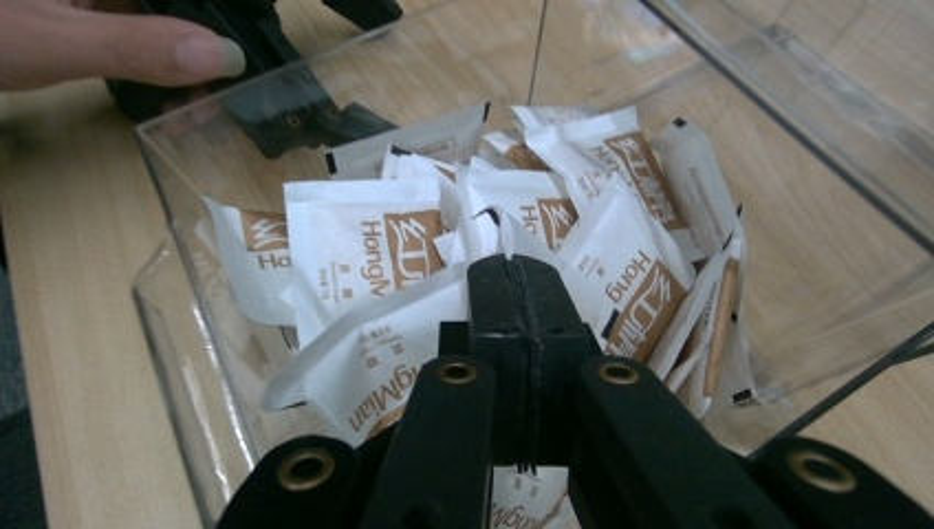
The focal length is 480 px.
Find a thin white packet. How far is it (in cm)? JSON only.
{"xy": [364, 225], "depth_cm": 15.1}
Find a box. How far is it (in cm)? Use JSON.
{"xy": [796, 78], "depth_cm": 27.3}
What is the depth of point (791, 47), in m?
0.285
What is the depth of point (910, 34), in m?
0.246
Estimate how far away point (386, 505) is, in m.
0.048
